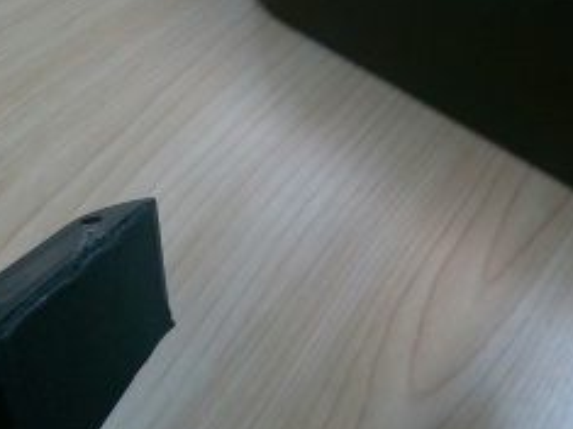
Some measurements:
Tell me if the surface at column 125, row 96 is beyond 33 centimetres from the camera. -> no
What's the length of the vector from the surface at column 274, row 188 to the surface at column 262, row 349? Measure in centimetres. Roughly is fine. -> 5
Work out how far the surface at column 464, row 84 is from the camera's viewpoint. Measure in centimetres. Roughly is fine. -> 16
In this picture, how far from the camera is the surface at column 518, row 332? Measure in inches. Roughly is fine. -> 5
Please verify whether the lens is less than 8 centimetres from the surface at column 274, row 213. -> no
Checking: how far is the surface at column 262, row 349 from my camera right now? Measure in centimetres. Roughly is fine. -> 14
